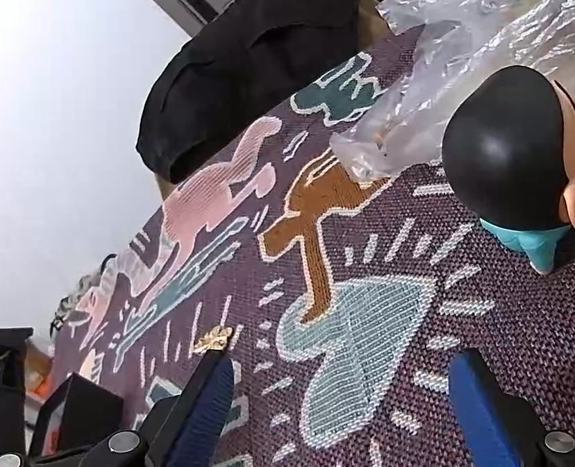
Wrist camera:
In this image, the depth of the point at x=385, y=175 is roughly 30 centimeters.
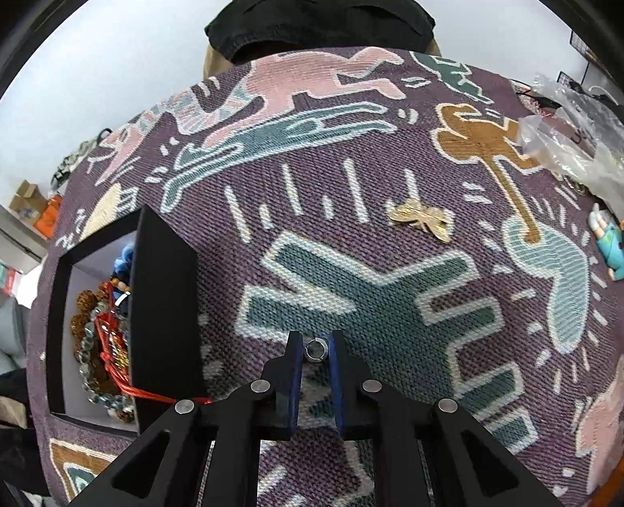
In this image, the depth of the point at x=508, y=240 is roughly 14 centimeters.
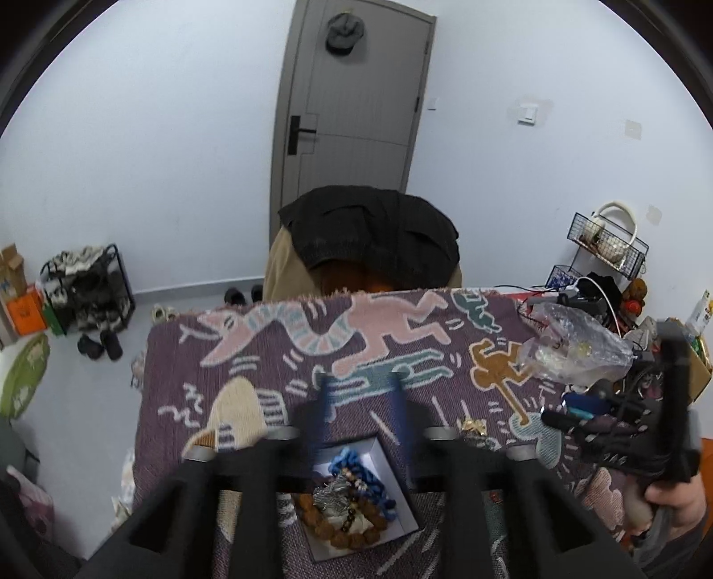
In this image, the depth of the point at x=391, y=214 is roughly 67 centimeters.
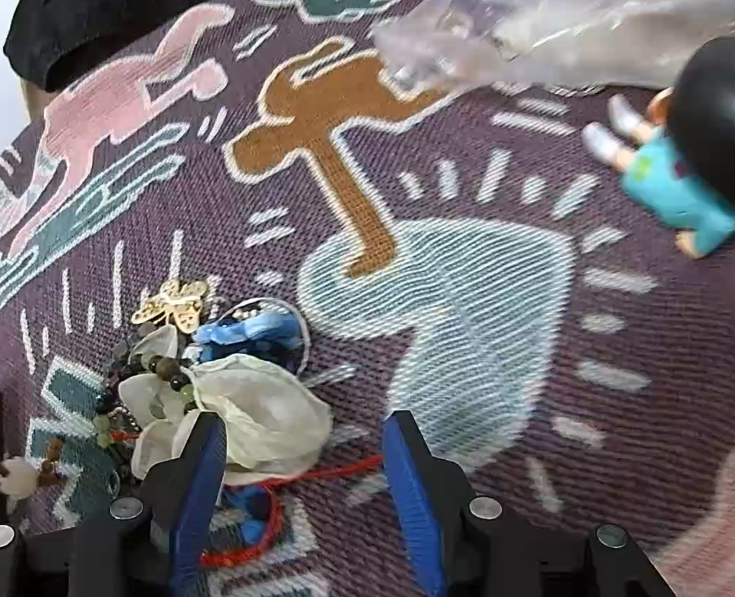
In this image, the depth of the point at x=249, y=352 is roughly 16 centimeters.
